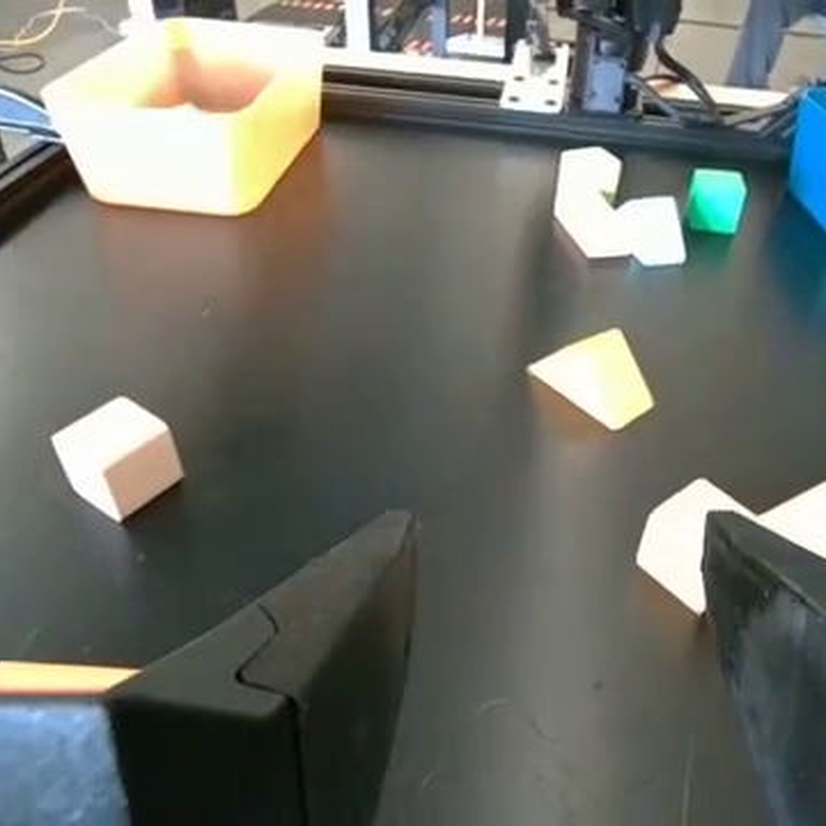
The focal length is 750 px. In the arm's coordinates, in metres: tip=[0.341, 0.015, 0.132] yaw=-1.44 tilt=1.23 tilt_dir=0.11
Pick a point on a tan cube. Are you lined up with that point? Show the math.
Tan cube: pixel (120, 450)
Spot straight below the gripper: below the image
Error right in the image: about -0.147 m
Error up in the image: about 0.131 m
Image right, in the arm's axes = (cos(yaw), sin(yaw)) = (cos(-1.44), sin(-1.44)) = (0.130, -0.991)
Image up, in the arm's axes = (-sin(yaw), cos(yaw)) = (0.991, 0.130)
Move = error right * image right + error up * image up = -0.147 * (0.130, -0.991) + 0.131 * (0.991, 0.130) = (0.111, 0.163) m
Goal = tip + move = (0.341, 0.015) + (0.111, 0.163) = (0.452, 0.178) m
Distance to move = sqrt(0.111^2 + 0.163^2) = 0.197 m
Lined up (within 0.02 m)? 0.197 >= 0.02, so no
